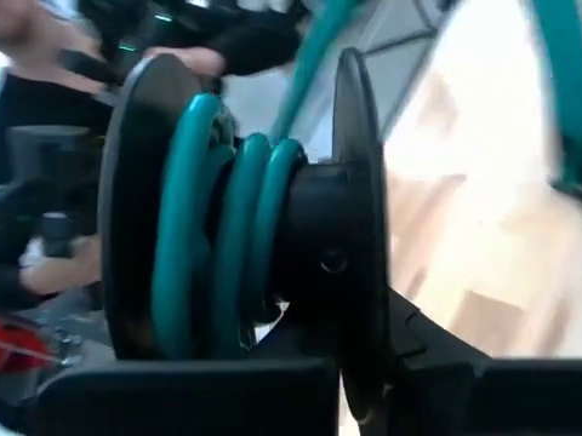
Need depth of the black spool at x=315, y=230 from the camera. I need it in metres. 0.083
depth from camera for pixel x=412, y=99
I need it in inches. 18.3
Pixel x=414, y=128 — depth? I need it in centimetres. 43.3
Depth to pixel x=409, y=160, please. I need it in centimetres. 41.1
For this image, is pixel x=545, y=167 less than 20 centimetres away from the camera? nope
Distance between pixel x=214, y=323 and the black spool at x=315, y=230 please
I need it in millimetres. 29
